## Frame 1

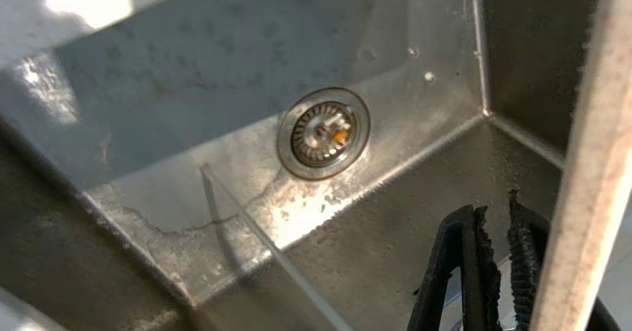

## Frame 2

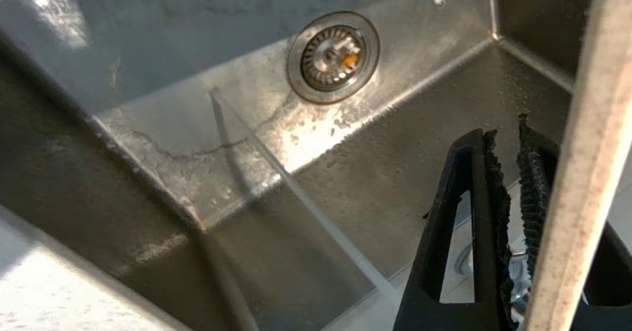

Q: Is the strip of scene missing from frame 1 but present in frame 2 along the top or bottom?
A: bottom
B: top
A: A
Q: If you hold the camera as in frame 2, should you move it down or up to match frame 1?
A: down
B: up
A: B
